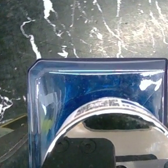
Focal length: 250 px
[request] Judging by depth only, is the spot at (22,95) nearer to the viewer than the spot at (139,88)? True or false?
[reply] false
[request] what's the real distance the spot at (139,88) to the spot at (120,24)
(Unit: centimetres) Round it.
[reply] It comes to 25 cm.
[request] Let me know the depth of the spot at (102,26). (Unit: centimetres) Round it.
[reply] The spot at (102,26) sits about 36 cm away.
